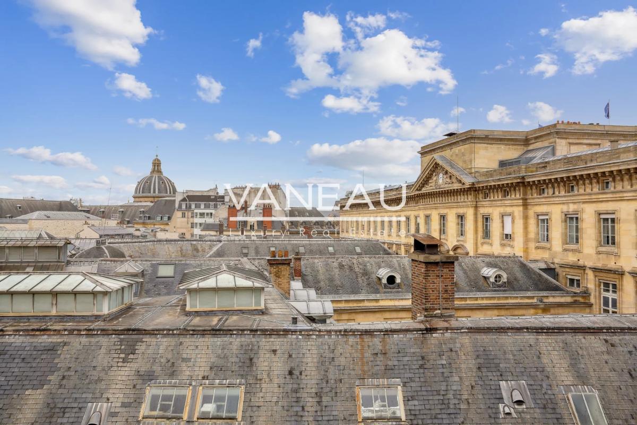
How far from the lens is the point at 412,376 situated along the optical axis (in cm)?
824

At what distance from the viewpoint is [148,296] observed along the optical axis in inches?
749

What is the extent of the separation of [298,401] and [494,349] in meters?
4.04

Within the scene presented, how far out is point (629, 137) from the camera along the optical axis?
3838cm

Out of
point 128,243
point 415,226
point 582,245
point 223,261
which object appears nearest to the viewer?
point 223,261

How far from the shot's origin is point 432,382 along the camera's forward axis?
26.9 ft

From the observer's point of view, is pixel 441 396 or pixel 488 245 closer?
pixel 441 396

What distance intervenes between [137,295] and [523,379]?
15517mm

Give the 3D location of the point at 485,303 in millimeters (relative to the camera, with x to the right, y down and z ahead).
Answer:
(8102, 4418, 21125)

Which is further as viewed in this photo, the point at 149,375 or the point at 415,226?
the point at 415,226

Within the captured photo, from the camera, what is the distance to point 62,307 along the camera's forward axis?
1180cm

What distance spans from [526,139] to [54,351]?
43.0 metres

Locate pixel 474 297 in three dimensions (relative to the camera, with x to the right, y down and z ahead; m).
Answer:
(7.55, 4.13, 21.09)

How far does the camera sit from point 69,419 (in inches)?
298

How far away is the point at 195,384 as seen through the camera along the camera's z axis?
8047mm

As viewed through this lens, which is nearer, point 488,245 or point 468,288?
point 468,288

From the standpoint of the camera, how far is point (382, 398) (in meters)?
7.97

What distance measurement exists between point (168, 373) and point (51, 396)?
2059mm

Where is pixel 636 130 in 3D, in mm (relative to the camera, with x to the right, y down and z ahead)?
(27826, -7125, 38062)

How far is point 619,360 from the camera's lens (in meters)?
8.70

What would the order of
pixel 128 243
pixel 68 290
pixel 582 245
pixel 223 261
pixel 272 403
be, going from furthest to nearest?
pixel 128 243 → pixel 582 245 → pixel 223 261 → pixel 68 290 → pixel 272 403

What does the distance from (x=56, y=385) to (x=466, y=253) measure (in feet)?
119

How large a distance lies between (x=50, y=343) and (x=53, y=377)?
0.82m
